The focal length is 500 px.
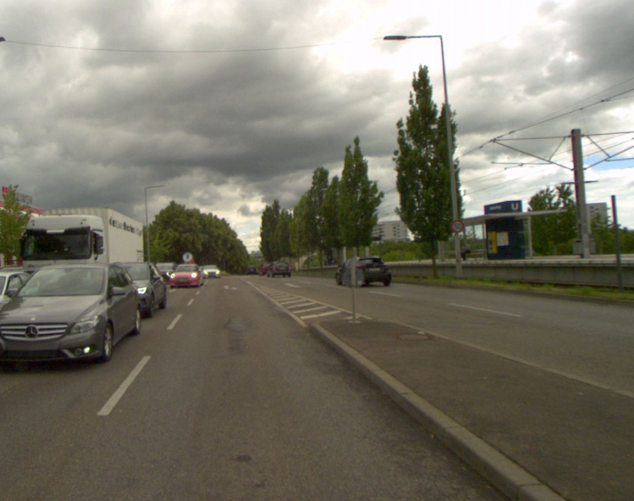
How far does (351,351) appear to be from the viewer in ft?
26.3

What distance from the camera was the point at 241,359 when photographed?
314 inches

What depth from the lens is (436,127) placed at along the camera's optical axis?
90.3ft

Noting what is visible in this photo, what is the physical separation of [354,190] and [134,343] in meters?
28.6

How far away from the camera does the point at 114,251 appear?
18395 mm

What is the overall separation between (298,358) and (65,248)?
13.0 metres

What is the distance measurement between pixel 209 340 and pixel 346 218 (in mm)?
27549

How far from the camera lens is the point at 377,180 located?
3715 cm

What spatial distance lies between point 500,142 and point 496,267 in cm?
792

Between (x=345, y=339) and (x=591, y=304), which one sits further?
(x=591, y=304)

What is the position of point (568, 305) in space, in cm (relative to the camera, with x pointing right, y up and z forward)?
(653, -151, 1515)

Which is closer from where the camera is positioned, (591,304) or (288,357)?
(288,357)

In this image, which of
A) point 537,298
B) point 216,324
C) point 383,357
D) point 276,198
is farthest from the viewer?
point 276,198

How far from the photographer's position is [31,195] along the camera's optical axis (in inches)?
1916

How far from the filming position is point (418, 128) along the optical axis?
2620 cm

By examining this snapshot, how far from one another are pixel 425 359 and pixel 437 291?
44.4 feet

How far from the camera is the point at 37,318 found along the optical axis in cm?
629

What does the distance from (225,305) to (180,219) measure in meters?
58.0

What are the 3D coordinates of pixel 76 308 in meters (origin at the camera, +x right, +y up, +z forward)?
(-3.67, -0.88, 7.03)

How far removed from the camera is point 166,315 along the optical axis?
46.7 feet

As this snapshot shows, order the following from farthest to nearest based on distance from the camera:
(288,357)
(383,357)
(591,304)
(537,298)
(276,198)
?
(276,198), (537,298), (591,304), (288,357), (383,357)

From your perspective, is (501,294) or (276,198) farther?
(276,198)

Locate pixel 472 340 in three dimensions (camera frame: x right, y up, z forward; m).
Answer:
(2.70, -1.65, 9.87)
